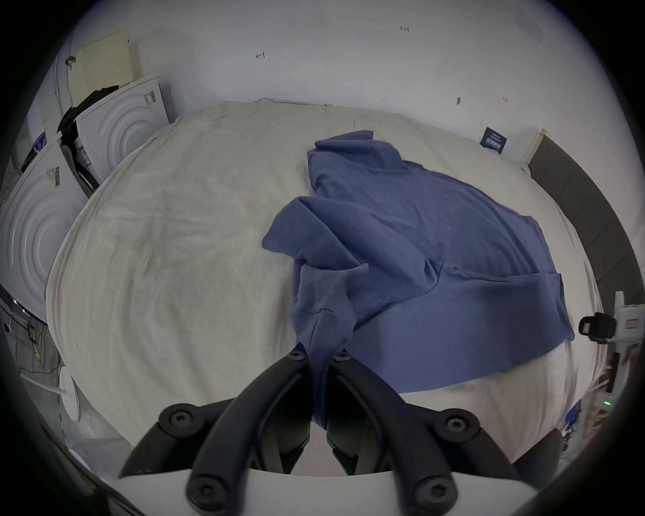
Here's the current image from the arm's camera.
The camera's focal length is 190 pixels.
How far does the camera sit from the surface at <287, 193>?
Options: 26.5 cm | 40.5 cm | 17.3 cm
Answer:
26.5 cm
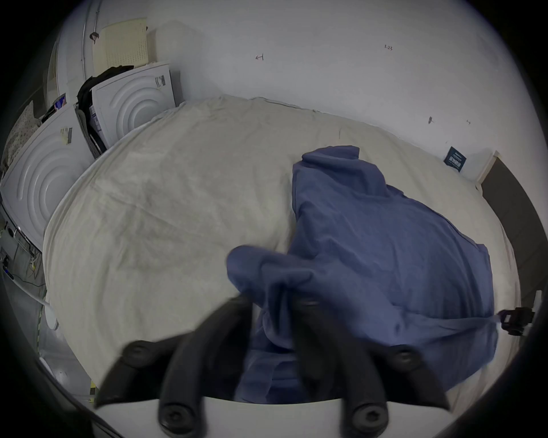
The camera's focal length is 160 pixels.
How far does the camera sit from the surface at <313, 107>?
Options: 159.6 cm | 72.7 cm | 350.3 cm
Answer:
72.7 cm
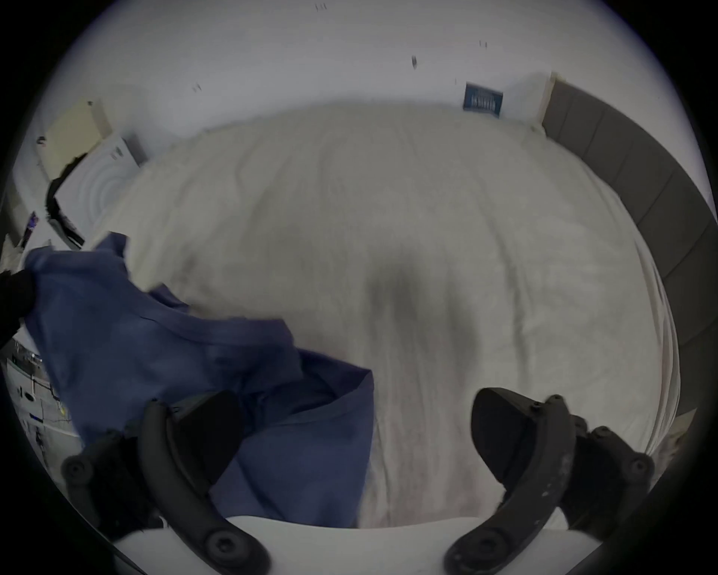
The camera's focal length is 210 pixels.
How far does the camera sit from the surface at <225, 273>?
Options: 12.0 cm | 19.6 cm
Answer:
19.6 cm
